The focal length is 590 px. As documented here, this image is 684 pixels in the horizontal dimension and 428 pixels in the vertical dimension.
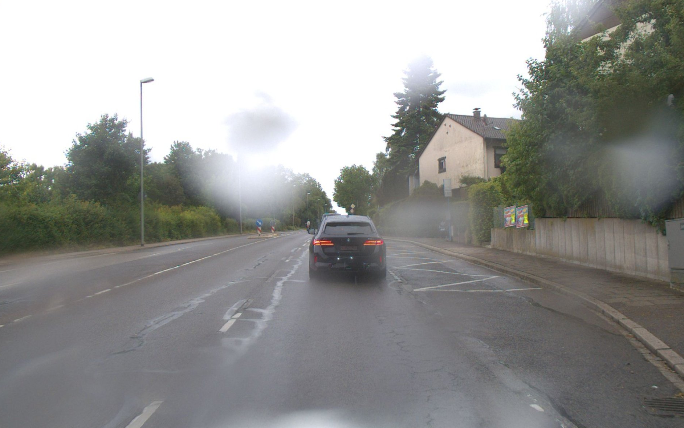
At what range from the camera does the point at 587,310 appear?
8.93 meters

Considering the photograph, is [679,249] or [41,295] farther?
[41,295]

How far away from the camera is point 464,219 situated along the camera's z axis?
97.4 feet

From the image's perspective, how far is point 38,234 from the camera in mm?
28592

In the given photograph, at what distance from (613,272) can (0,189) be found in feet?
88.9

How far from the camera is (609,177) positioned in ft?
42.7

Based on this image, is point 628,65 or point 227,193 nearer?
point 628,65

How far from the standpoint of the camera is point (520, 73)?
57.8ft

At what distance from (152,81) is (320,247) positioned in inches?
1143

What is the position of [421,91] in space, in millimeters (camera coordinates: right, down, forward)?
(8354, -12335, 61676)

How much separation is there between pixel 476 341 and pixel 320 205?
677cm

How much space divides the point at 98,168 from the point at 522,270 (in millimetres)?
29453

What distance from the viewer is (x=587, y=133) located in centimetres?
1446

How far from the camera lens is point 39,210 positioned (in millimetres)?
29866

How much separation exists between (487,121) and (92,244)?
32383 millimetres

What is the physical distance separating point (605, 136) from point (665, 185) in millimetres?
3341

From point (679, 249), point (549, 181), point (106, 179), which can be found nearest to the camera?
point (679, 249)

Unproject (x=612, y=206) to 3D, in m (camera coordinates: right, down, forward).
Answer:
(6.26, -0.16, 13.49)

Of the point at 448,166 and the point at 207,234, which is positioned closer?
the point at 448,166

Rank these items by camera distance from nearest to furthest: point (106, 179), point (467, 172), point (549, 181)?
point (549, 181), point (106, 179), point (467, 172)

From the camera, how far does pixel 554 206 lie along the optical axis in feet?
55.5

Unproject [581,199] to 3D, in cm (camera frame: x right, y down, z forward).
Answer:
(616, -36, 1503)

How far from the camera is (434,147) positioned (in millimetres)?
50689
